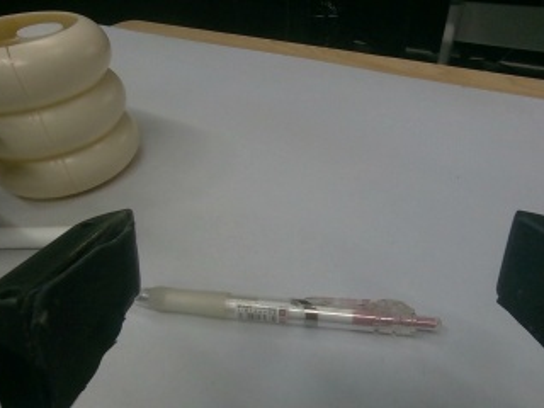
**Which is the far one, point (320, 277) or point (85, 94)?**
point (85, 94)

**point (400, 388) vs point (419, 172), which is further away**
point (419, 172)

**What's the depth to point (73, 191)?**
24.9cm

